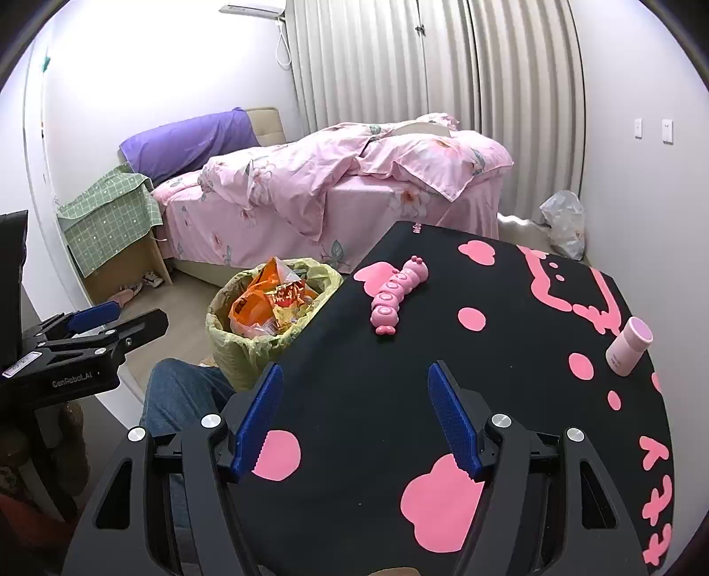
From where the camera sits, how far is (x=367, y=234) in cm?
70.8

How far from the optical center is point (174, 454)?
0.060 metres

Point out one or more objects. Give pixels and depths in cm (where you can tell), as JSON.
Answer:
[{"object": "small pink-capped bottle", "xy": [629, 346]}, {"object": "black table", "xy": [543, 395], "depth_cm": 22.9}, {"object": "pink caterpillar toy", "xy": [399, 293], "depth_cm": 34.7}]

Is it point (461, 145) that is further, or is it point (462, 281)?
point (461, 145)

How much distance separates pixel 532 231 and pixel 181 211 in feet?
7.826

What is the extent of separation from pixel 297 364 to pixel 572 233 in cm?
189.1

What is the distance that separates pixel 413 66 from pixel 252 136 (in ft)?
4.979

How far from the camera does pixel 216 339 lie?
1.148 ft

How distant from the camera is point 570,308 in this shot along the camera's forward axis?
33.6cm

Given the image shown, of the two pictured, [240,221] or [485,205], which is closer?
[485,205]

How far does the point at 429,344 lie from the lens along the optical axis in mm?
299

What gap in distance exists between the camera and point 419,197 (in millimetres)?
583

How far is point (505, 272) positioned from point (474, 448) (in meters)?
0.423

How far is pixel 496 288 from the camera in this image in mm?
382

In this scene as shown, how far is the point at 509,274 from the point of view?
411 millimetres

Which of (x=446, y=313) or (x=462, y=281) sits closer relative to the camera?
(x=446, y=313)

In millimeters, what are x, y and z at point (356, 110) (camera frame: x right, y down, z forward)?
(10, -1774, 2151)

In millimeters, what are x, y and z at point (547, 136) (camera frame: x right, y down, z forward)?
(1490, -1252, 1457)
